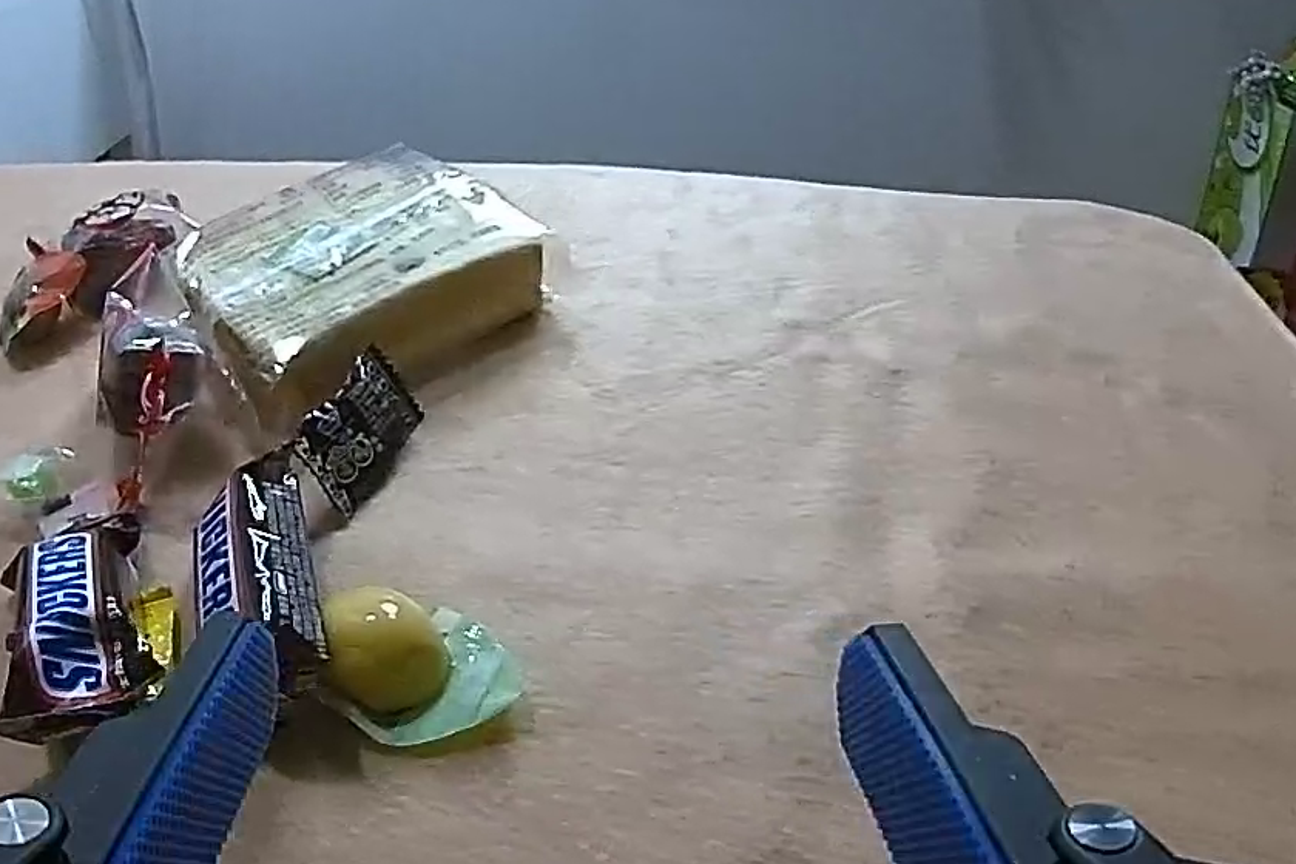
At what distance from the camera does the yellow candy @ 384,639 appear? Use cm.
About 18.6 cm
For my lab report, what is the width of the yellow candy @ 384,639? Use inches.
About 0.9 in
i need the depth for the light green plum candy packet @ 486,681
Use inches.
About 7.6 in
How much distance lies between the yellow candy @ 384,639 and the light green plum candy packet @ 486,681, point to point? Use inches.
About 0.9 in
